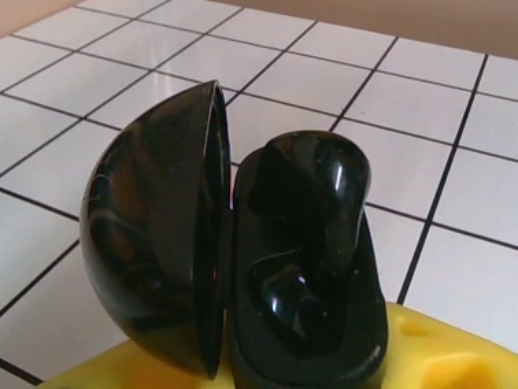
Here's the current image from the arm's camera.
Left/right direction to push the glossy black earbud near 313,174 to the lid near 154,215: left.
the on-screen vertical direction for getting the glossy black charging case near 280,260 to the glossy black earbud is up
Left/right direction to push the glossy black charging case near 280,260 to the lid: left.
